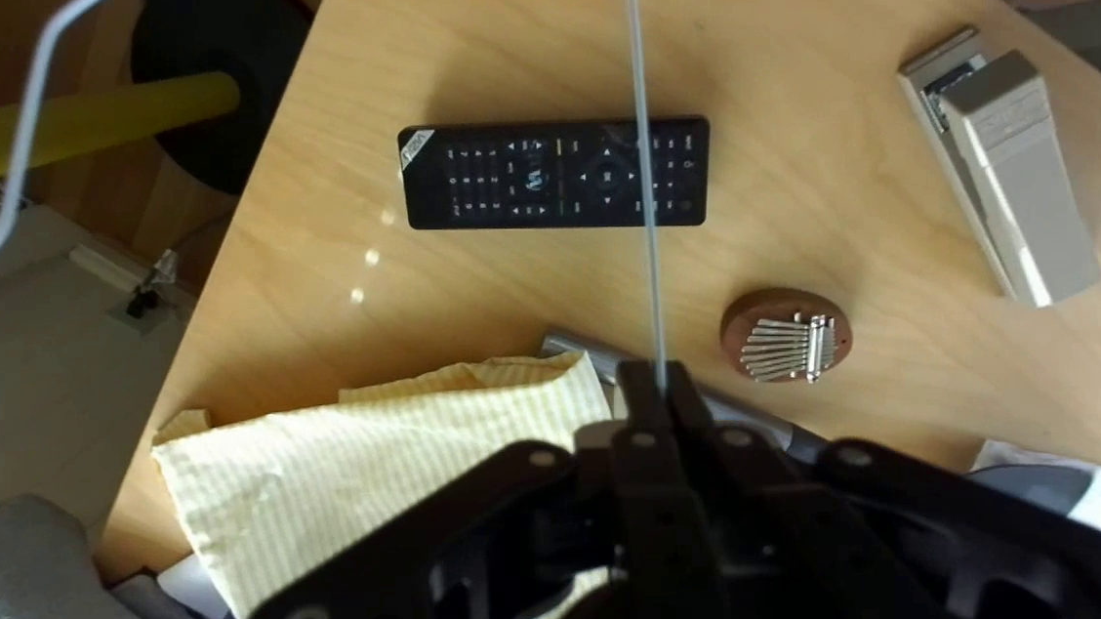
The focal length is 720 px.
Prompt: Find the distance between the stapler at (x=1017, y=161) and the small thumb piano at (x=786, y=332).
Response: Looks like 13.5 cm.

Prompt: What's the distance from my viewpoint to the striped cloth?
Response: Roughly 48.1 cm.

Prompt: Work out which of the yellow post and the small thumb piano is closer to the camera.
Response: The small thumb piano is closest.

Prompt: Give the true size of the stapler along its longest axis.
Response: About 13.7 cm, I think.

Prompt: Is the breadth of the stapler smaller than 9.5 cm? Write 1 for yes and 0 for no.
Response: 1

Prompt: quick check: the black remote or the stapler closer to cam?
Response: Looks like the stapler.

